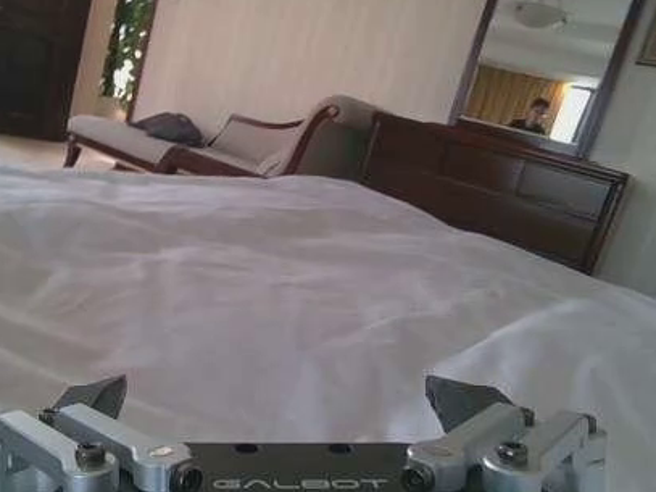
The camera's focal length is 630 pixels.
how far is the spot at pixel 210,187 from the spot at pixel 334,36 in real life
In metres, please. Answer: 2.95 m
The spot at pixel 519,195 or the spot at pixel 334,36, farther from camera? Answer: the spot at pixel 334,36
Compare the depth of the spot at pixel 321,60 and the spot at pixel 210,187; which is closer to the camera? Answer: the spot at pixel 210,187
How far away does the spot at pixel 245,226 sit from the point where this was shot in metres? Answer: 0.80 m
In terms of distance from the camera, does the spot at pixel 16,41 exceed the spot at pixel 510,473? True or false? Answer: true
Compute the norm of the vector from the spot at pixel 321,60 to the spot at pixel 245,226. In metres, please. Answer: 3.21 m
